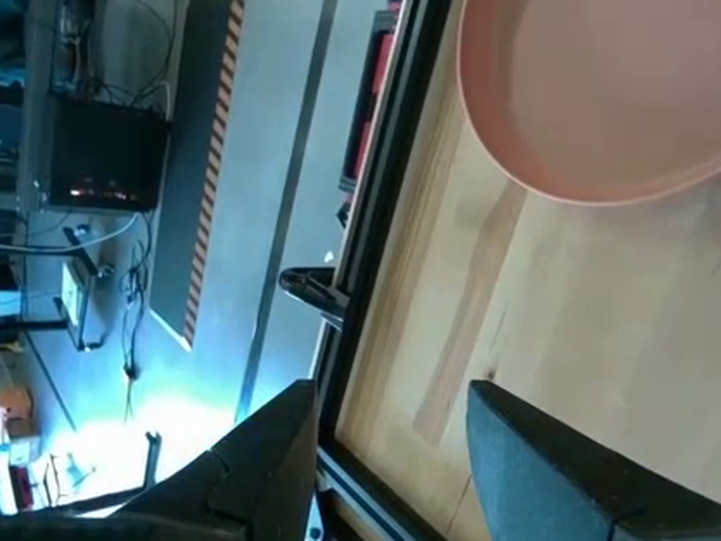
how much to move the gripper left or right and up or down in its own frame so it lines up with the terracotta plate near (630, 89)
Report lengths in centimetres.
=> Right: 12.7 cm, up: 6.4 cm.
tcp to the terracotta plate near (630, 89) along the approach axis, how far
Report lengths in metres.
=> 0.195 m.
